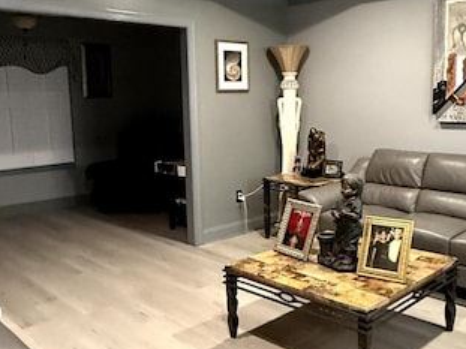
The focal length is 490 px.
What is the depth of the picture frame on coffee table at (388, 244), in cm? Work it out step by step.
Edge pixels: (384, 218), (384, 280)
Actual size ≈ 32.6 cm
Size in the image = 280 - 218 = 62 px
Distance = focal length * actual size / size in the image = 490 * 32.6 / 62 = 257.6 cm
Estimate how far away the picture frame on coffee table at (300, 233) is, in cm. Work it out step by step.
Edge pixels: (305, 200), (290, 257)
Actual size ≈ 34.6 cm
Size in the image = sqrt((305 - 290)^2 + (257 - 200)^2) = 59 px
Distance = focal length * actual size / size in the image = 490 * 34.6 / 59 = 287.4 cm
